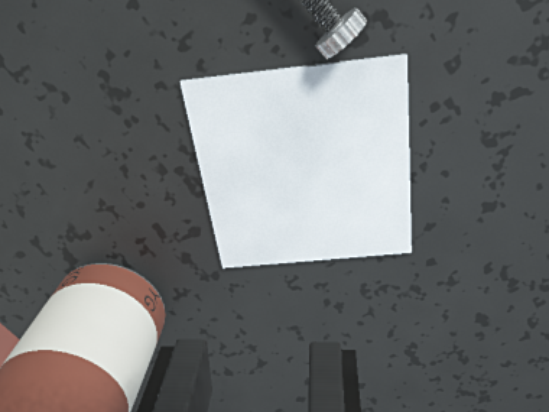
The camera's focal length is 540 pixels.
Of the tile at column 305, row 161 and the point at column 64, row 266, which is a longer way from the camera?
The point at column 64, row 266
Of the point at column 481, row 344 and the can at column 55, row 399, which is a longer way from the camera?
The point at column 481, row 344
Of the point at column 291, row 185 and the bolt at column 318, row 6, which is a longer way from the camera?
The point at column 291, row 185
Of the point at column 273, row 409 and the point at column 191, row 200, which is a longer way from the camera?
The point at column 273, row 409
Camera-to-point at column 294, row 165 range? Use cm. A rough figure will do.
~23 cm
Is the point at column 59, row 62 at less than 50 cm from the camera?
Yes
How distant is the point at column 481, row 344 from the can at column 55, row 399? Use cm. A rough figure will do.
~20 cm
